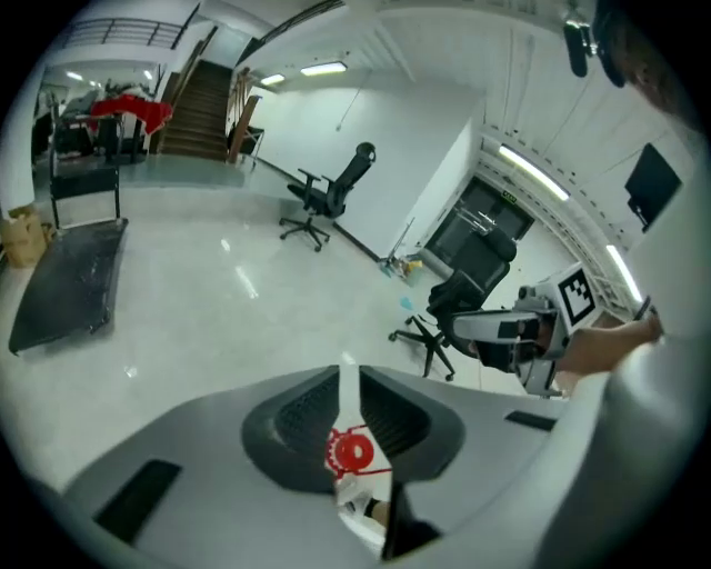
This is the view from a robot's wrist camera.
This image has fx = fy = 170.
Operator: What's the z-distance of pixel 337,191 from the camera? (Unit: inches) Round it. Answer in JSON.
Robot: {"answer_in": 58}
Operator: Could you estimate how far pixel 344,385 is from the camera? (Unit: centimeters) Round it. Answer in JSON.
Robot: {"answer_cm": 80}
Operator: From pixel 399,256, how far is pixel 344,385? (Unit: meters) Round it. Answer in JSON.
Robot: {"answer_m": 2.40}
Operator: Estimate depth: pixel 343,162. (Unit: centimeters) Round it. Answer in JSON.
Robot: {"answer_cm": 240}
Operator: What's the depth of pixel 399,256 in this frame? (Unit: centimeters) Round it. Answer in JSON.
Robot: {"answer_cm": 281}
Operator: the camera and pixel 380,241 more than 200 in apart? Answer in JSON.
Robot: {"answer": false}
